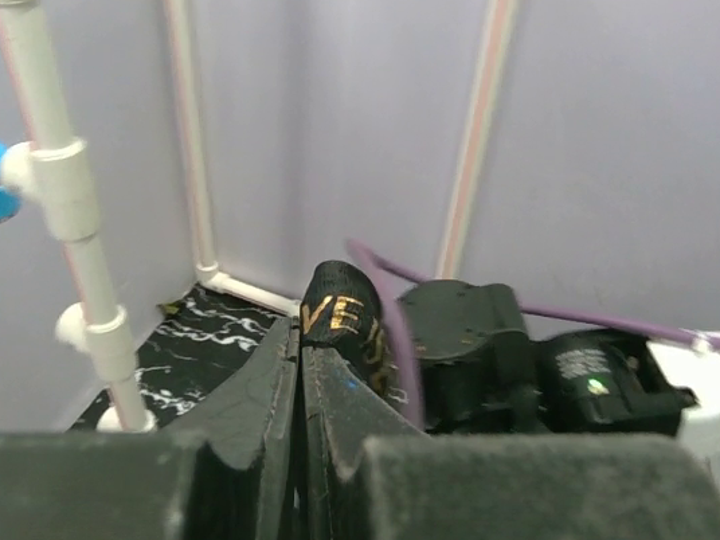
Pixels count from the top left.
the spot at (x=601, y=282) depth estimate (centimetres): 74
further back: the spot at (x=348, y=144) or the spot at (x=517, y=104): spot at (x=348, y=144)
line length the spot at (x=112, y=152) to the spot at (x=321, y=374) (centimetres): 67
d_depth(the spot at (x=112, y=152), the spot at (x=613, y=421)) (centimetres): 37
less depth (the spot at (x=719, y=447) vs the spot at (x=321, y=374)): spot at (x=321, y=374)
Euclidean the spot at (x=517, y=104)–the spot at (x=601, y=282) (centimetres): 25
